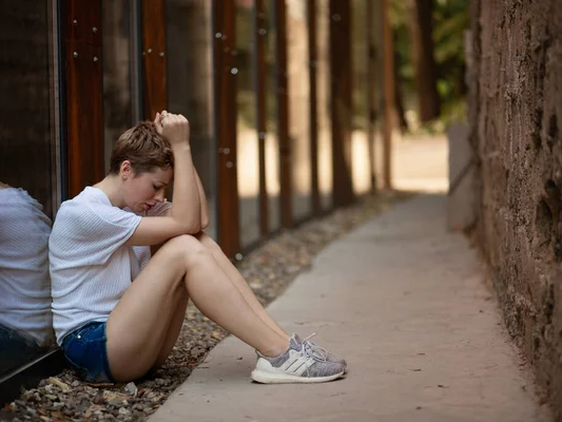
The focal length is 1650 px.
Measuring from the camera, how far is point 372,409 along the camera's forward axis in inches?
235

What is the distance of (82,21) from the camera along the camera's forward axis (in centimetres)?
734

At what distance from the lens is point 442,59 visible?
39958 mm

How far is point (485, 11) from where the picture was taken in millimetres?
10473

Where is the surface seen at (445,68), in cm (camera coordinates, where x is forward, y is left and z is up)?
(4223, -421, 365)

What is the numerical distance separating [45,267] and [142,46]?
2.66 metres

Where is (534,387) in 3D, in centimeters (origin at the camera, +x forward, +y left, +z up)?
(626, -96, -67)

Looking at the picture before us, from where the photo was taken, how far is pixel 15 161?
6382 mm

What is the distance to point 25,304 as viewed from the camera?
6.58 metres

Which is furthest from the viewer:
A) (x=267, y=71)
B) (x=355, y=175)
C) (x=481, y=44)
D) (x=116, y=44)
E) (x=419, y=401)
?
(x=355, y=175)

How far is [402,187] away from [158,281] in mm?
17709

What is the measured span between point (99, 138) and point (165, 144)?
1036mm

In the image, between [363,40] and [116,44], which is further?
[363,40]

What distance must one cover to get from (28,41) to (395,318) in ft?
10.0

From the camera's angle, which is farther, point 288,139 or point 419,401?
point 288,139

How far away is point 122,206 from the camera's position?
6699 mm

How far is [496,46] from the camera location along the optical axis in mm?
9136

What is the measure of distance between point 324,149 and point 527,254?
1089 centimetres

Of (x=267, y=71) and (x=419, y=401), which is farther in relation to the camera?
(x=267, y=71)

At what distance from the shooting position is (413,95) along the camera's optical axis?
4827 cm

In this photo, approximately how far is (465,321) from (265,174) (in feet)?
18.4

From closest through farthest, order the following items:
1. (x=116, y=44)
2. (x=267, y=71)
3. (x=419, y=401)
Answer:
(x=419, y=401) < (x=116, y=44) < (x=267, y=71)

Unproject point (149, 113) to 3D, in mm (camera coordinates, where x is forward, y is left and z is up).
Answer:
(9087, 725, 537)
